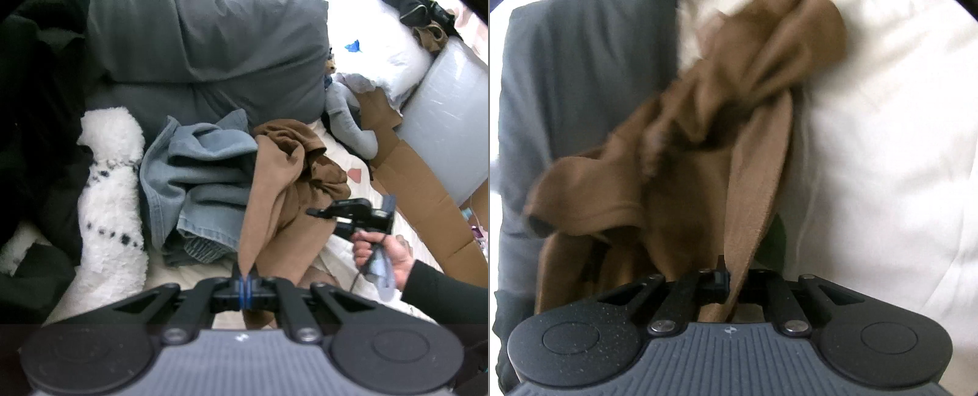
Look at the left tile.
How far does the point at (120, 112) lie from the point of view of this shot, in m?
Around 0.29 meters.
I want to know how far the white pillow seen at (384, 51) is from the camera. [m]
0.52 meters from the camera.
Q: distance between the large grey cushion seen at (213, 58) and the point at (120, 112), in m?
About 0.21 meters apart.
depth from camera for the point at (338, 166)
[m]
Roughly 0.60 meters from the viewpoint.
I'd like the distance from the camera to the point at (61, 265). [m]
Looks like 0.14 meters.
Under 0.1 meters from the camera, the point at (53, 220)? Answer yes or no.
No.
how far past the point at (183, 155) is the point at (385, 59), depth-wise
[m]
The point at (385, 59) is 0.19 meters farther back.
What's the distance from my viewpoint to the large grey cushion seen at (213, 58), in m?
0.35 meters, roughly.
